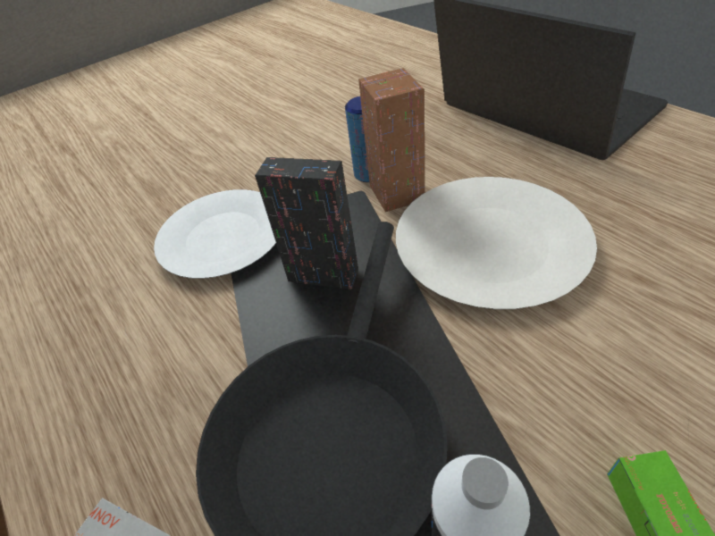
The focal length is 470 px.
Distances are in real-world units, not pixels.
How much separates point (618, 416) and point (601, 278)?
0.194m

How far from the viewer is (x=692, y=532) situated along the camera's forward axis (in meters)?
0.374

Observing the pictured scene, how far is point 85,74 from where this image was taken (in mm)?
1296

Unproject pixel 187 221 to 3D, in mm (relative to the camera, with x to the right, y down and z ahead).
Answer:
(-277, -76, 770)

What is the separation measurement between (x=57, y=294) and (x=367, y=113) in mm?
527

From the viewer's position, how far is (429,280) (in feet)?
2.023

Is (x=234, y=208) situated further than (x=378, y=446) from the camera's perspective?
Yes

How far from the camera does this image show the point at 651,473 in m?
0.408

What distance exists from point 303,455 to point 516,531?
229mm

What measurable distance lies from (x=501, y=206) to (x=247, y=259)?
0.390 meters

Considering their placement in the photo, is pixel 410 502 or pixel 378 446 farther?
pixel 378 446

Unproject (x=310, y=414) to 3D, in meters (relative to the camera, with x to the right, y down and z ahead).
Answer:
(-0.051, 0.159, 0.517)

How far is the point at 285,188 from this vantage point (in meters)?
0.538

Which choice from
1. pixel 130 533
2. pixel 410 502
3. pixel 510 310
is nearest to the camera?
pixel 130 533

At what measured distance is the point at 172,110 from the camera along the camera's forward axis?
1.086 meters

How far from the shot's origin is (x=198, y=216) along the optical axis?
0.778 m

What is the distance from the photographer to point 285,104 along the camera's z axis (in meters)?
1.046
